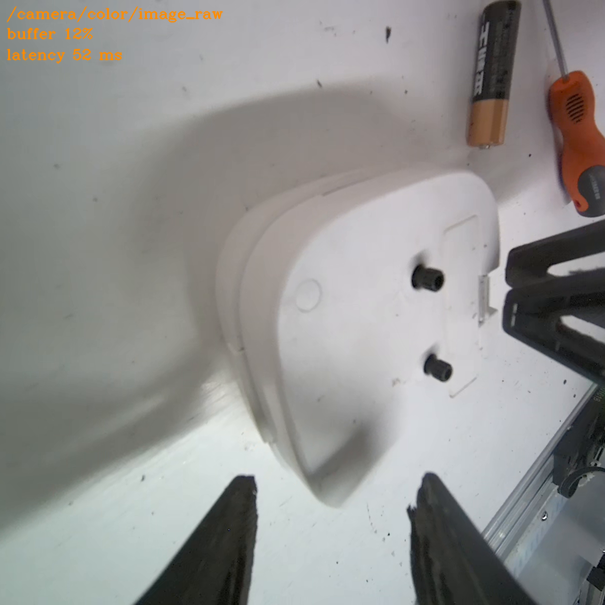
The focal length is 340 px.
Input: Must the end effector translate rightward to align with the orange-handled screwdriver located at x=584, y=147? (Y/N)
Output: Y
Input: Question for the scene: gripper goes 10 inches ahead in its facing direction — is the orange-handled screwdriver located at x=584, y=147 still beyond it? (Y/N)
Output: N
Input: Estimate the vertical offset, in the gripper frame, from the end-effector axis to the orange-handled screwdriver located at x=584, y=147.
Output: Around 2.9 inches up, I think.
